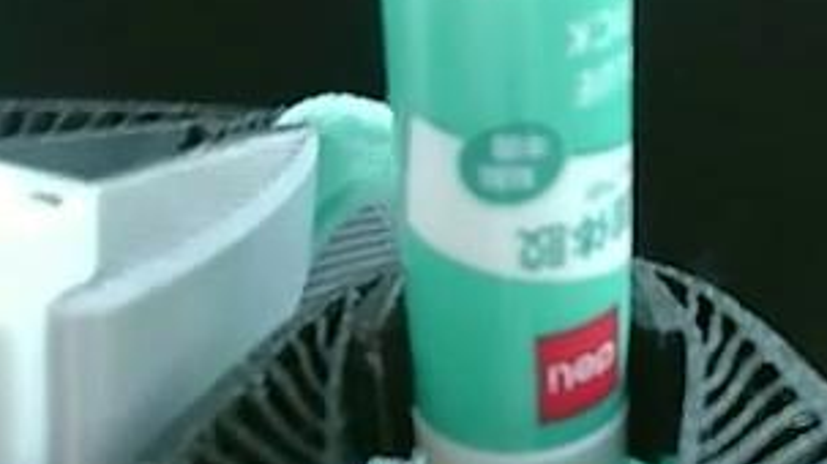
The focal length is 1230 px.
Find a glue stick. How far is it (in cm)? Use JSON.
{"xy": [509, 85], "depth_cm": 10.5}
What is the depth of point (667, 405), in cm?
12.3
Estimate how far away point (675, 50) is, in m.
0.498
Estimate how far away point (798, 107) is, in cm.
46.9
